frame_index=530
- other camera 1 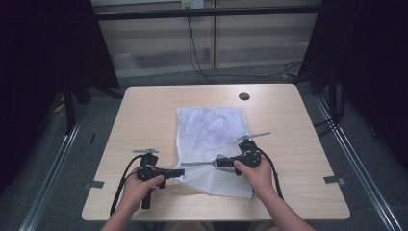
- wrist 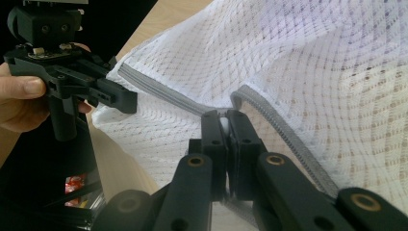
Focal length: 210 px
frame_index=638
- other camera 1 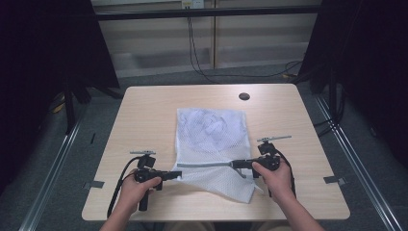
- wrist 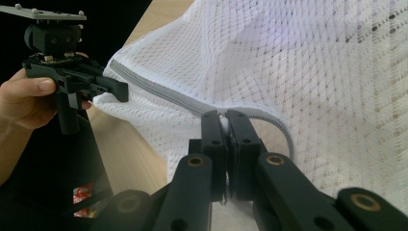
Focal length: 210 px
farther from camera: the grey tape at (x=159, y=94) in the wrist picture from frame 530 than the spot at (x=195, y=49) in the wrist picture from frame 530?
No.

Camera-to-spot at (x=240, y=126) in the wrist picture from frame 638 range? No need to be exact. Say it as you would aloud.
Three inches.

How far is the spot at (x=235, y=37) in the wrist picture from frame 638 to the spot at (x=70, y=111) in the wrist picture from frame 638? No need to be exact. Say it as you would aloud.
Nine inches.

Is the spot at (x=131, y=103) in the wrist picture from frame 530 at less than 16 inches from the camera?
Yes.

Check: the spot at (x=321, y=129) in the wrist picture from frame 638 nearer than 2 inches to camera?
No.

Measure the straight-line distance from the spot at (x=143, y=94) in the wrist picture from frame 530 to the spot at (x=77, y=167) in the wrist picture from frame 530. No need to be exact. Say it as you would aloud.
Fifty-five inches.

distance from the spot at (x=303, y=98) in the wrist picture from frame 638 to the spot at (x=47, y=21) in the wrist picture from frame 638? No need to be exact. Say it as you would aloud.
Ten inches.

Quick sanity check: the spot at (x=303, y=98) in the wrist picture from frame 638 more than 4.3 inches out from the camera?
Yes.

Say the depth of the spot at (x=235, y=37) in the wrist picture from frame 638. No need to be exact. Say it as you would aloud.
Eight inches.

